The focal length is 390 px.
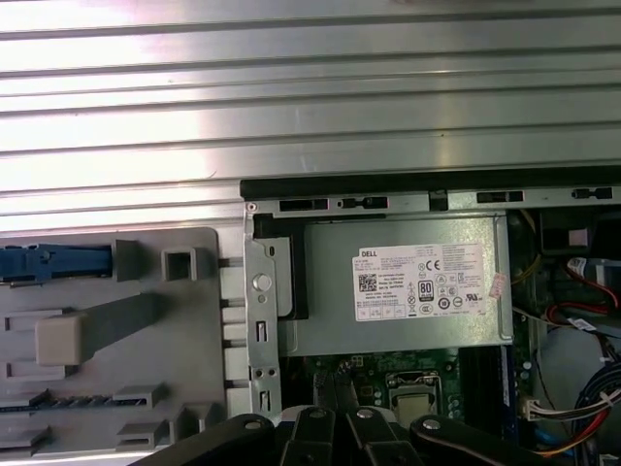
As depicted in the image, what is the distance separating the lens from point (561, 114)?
390mm

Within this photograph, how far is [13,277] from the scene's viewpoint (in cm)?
22.1

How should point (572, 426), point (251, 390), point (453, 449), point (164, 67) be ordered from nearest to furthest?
point (453, 449) < point (251, 390) < point (572, 426) < point (164, 67)

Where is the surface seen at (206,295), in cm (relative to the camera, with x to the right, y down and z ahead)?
(-10.2, 5.7, 37.3)

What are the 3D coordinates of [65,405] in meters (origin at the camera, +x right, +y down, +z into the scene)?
(-0.225, 0.154, 0.348)

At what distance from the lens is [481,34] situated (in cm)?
39.1

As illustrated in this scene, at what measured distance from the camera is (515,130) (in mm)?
389

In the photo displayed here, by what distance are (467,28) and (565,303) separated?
11.21 inches

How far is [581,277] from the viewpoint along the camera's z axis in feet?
1.018

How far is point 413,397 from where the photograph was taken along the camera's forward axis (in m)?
0.356

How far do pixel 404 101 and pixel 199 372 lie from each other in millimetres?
337

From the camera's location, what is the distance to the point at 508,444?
0.310 feet

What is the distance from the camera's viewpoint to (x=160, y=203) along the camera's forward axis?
14.98 inches

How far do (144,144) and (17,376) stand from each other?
0.816ft

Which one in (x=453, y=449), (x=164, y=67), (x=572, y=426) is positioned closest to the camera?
(x=453, y=449)

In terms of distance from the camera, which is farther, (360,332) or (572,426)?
(572,426)

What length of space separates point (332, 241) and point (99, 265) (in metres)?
0.212

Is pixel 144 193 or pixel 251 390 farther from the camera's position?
pixel 144 193

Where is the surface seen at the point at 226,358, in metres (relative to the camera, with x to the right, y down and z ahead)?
(-0.082, 0.119, 0.375)

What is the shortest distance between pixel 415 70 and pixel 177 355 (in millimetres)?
371

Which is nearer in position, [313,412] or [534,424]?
[313,412]

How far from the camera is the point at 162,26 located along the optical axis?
0.385 m

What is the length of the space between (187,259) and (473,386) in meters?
0.295
